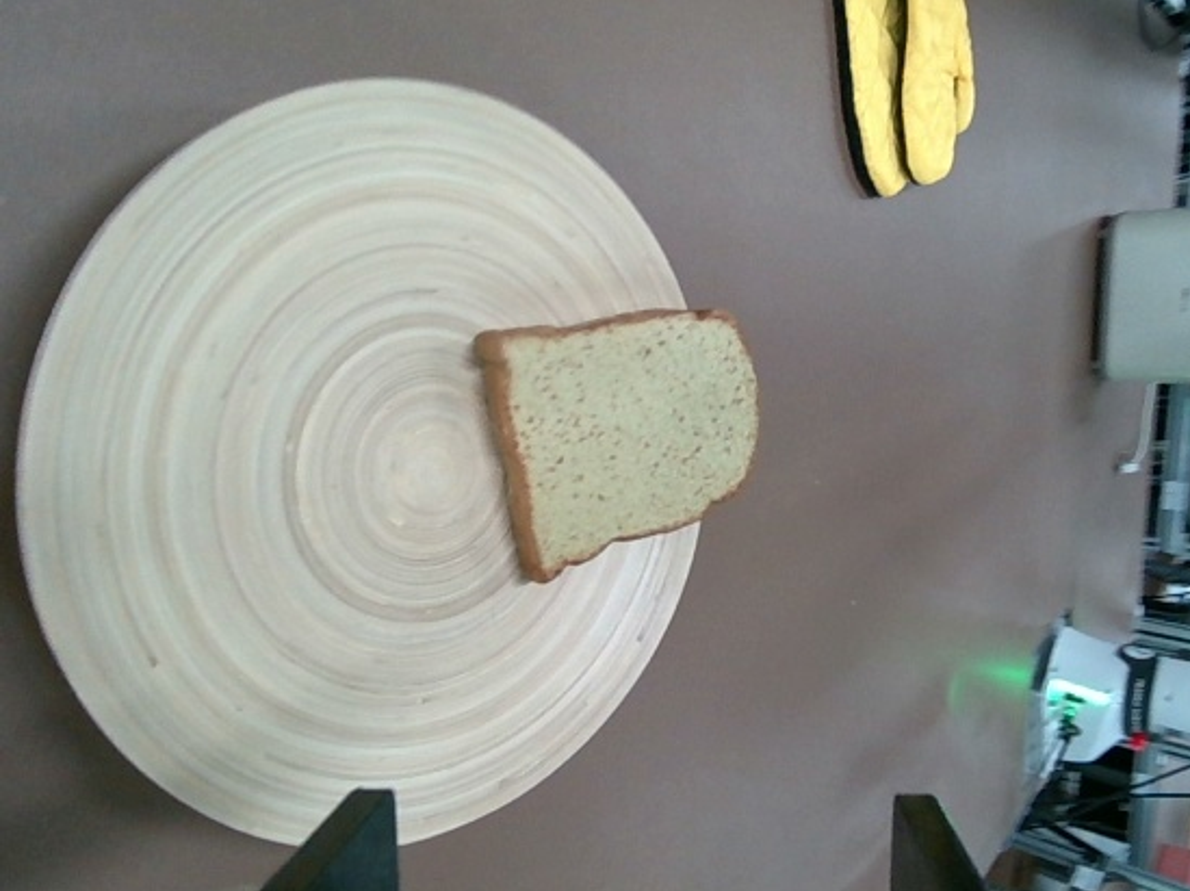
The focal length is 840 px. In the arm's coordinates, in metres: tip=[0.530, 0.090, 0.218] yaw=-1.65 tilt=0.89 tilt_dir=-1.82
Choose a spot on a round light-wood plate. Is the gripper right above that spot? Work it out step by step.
Round light-wood plate: pixel (287, 603)
Spot straight below the gripper: (220, 598)
Offset right in the picture ≈ 0.025 m
Offset up in the picture ≈ -0.011 m
Picture right, in the arm's axes = (cos(yaw), sin(yaw)) = (cos(-1.65), sin(-1.65)) = (-0.079, -0.997)
Picture up, in the arm's axes = (-sin(yaw), cos(yaw)) = (0.997, -0.079)
Move = offset right * picture right + offset up * picture up = 0.025 * (-0.079, -0.997) + (-0.011) * (0.997, -0.079) = (-0.013, -0.024) m
New position = tip + move = (0.530, 0.090) + (-0.013, -0.024) = (0.517, 0.066) m
Distance to move = sqrt((-0.013)^2 + (-0.024)^2) = 0.027 m
Lined up (within 0.02 m)? 0.027 >= 0.02, so no
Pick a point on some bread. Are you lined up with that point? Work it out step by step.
Bread: pixel (623, 417)
Spot straight below the gripper: (220, 598)
Offset right in the picture ≈ 0.181 m
Offset up in the picture ≈ 0.043 m
Picture right, in the arm's axes = (cos(yaw), sin(yaw)) = (cos(-1.65), sin(-1.65)) = (-0.079, -0.997)
Picture up, in the arm's axes = (-sin(yaw), cos(yaw)) = (0.997, -0.079)
Move = offset right * picture right + offset up * picture up = 0.181 * (-0.079, -0.997) + 0.043 * (0.997, -0.079) = (0.029, -0.184) m
New position = tip + move = (0.530, 0.090) + (0.029, -0.184) = (0.559, -0.094) m
Distance to move = sqrt(0.029^2 + (-0.184)^2) = 0.186 m
Lined up (within 0.02 m)? 0.186 >= 0.02, so no
